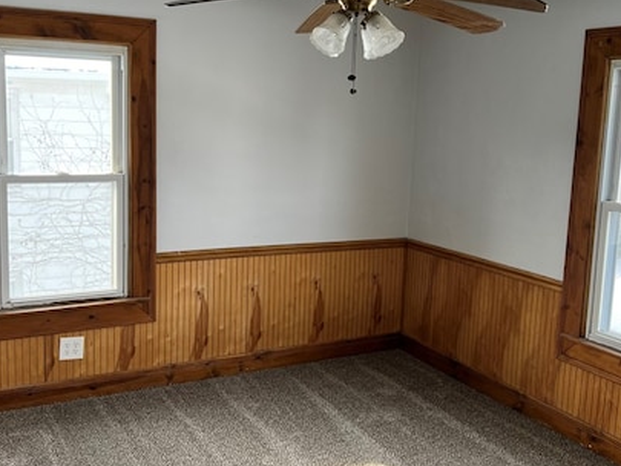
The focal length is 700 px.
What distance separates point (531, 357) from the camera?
386 cm

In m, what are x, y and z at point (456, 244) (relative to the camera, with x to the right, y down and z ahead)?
(0.91, 0.07, 4.38)

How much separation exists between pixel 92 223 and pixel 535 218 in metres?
2.41

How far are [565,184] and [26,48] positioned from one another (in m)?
2.82

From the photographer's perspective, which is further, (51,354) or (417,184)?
(417,184)

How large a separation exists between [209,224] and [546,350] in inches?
79.1

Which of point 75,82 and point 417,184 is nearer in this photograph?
point 75,82

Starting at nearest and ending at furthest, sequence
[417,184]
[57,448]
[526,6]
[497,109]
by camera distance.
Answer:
[526,6], [57,448], [497,109], [417,184]

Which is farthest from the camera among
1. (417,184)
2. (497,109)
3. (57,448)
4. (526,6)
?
(417,184)

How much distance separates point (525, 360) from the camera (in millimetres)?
3894

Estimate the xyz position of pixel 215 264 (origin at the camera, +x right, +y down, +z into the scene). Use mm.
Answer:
(-566, 186, 4171)

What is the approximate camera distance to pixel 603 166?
340cm

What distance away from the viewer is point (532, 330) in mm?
3838

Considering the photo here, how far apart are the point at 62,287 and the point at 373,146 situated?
83.2 inches

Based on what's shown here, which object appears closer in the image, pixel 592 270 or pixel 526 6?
pixel 526 6

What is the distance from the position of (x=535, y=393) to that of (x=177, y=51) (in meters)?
2.72

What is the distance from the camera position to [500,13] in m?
3.90

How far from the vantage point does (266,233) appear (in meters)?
4.31

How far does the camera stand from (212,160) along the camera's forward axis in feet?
13.3

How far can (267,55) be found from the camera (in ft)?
13.5

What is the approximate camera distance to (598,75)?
336 cm

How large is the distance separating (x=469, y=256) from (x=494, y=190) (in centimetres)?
45

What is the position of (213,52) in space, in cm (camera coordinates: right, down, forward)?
(-55, -103, 395)
